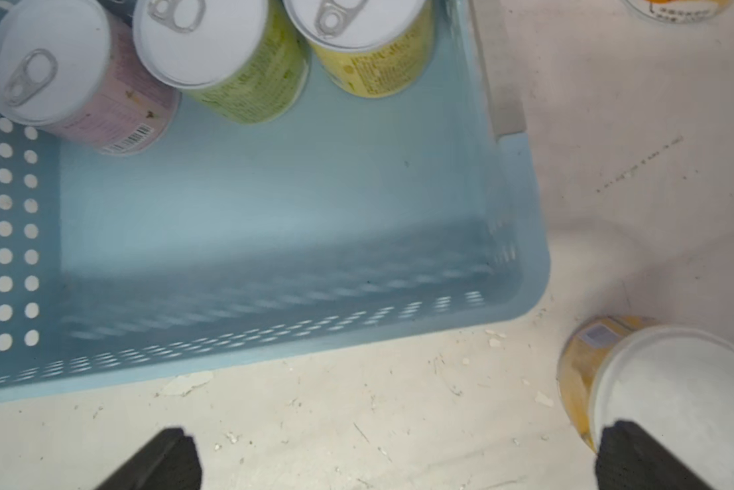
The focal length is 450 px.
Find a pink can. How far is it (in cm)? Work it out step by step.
Position in the image: (71, 82)
Endpoints: (61, 137), (106, 11)
Span in pixels = sqrt((106 - 61)^2 + (137 - 11)^2) = 134 px
Physical span: about 6.8 cm
Depth = focal length * physical span / span in pixels = 450 * 6.8 / 134 = 22.8 cm
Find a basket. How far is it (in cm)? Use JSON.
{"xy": [345, 224], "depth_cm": 26.5}
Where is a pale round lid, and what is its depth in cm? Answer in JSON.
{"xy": [199, 22], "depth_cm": 23.2}
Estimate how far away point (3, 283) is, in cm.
24.9
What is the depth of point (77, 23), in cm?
24.3
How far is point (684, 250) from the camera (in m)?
0.239
